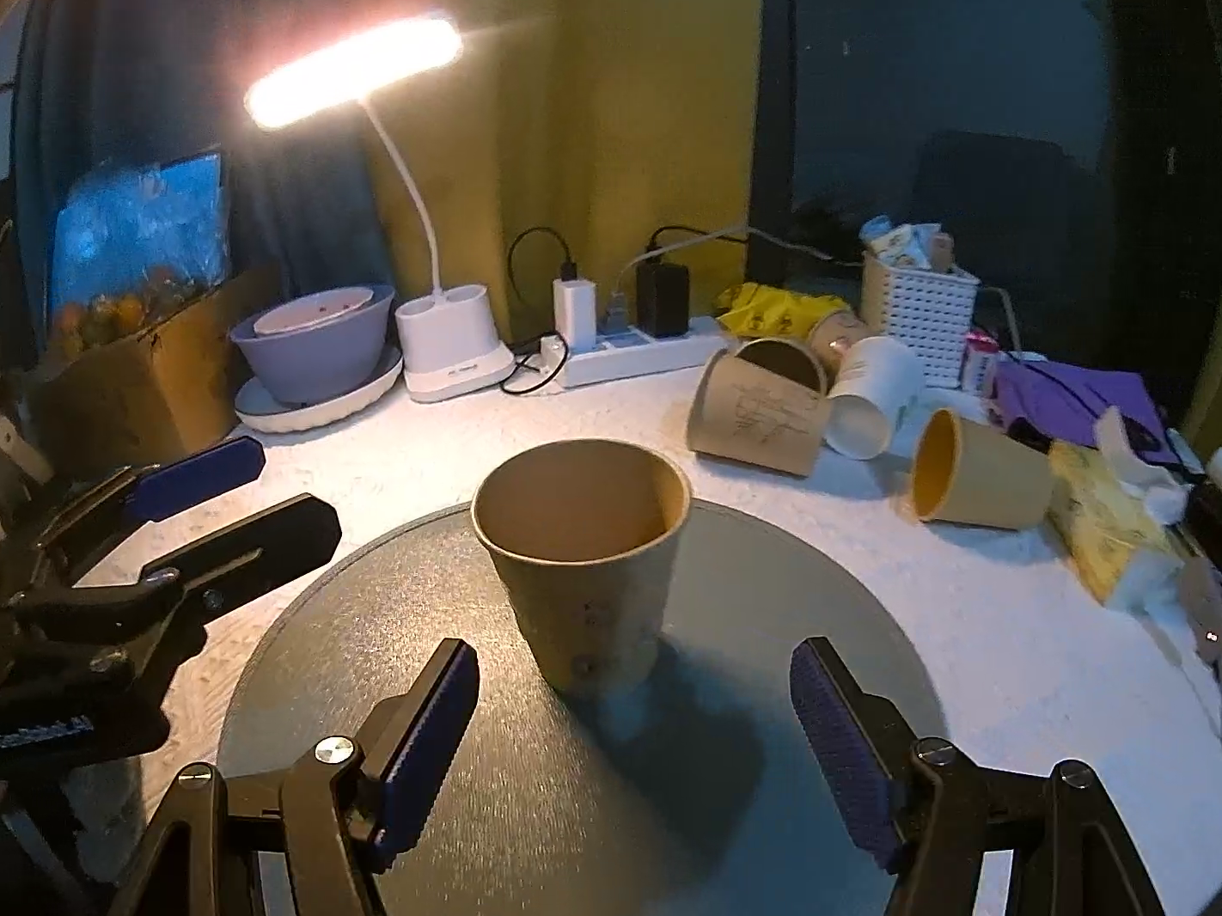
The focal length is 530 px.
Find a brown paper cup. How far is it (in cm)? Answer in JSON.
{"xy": [586, 564], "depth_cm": 14.8}
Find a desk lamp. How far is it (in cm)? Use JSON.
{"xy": [453, 345], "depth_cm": 45.9}
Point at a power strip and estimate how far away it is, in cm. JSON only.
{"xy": [642, 350], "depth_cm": 46.2}
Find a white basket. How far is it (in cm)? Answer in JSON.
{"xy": [921, 307], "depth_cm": 41.5}
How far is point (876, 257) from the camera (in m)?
0.43
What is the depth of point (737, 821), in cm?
15.8
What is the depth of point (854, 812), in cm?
7.5
